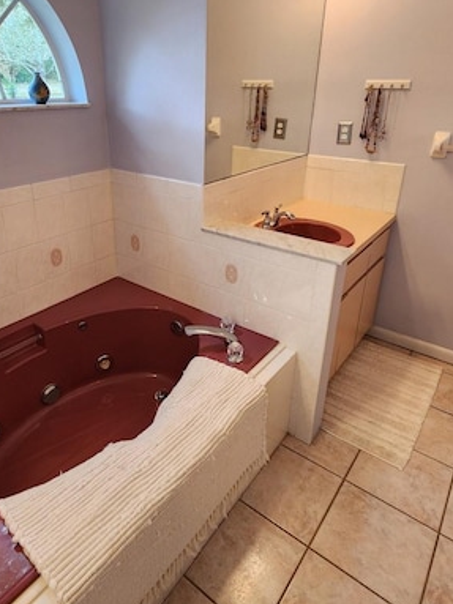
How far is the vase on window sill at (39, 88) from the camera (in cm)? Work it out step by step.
Endpoints: (38, 72), (38, 105)
True size ≈ 14.0 cm
Apparent size = 105 - 72 = 33 px
Focal length ≈ 410 px
Distance = focal length × true size / apparent size = 410 × 14.0 / 33 = 173.9 cm
